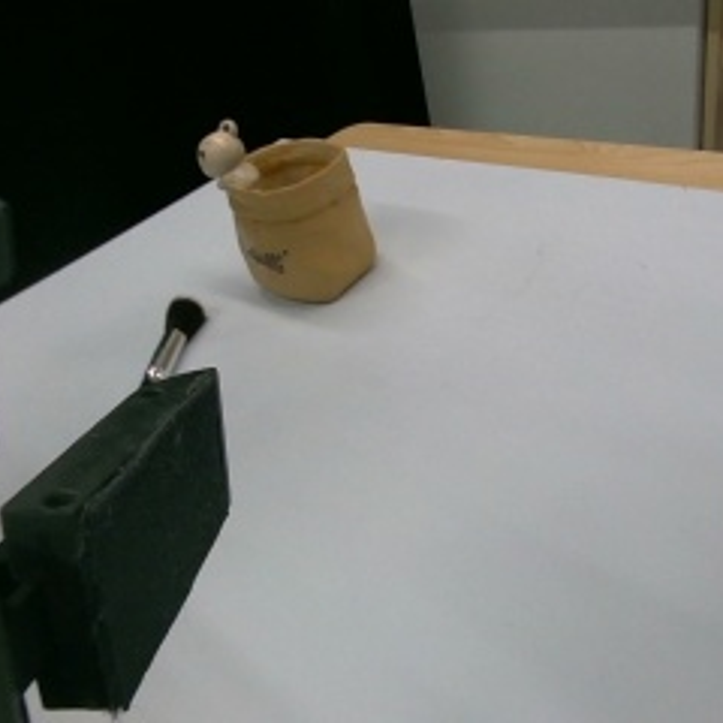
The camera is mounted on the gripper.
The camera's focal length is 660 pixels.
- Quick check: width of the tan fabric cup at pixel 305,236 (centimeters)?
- About 7.5 cm.
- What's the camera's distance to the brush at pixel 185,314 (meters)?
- About 0.401 m.
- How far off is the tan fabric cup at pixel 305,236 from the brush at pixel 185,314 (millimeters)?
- About 96 mm.
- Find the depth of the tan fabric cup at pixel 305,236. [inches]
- About 14.5 in.
